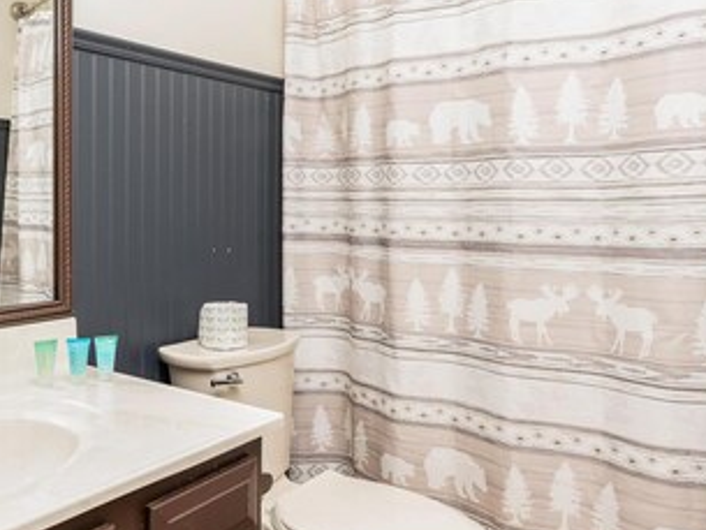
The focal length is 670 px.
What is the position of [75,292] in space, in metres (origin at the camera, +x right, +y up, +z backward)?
(-0.58, -0.06, -1.32)

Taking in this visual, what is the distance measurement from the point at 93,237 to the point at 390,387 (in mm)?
882

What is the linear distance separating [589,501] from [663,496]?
0.15m

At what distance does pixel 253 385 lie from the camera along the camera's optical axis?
160 cm

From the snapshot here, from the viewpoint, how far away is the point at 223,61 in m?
1.72

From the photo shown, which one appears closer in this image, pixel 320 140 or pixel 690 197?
pixel 690 197

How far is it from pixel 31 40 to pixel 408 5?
0.98 m

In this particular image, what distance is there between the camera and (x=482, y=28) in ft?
5.46

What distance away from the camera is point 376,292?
6.16ft

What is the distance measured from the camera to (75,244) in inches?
51.9

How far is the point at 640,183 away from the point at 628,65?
253 mm

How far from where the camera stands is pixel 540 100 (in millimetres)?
1615

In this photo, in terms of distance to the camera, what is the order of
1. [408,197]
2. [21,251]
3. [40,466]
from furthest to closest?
[408,197] → [21,251] → [40,466]

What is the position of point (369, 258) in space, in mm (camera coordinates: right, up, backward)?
(31, 25, -1876)

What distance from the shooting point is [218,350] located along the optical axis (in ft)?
5.16

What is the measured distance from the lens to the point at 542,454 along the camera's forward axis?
66.6 inches

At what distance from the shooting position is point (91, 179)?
4.39ft

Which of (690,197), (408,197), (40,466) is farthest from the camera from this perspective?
(408,197)

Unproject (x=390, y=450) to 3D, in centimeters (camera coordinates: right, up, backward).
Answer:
(8, -48, -187)

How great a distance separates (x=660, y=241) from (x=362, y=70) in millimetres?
824

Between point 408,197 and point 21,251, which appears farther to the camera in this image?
point 408,197

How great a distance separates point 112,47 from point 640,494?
1.47m

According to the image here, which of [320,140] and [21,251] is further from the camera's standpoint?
[320,140]
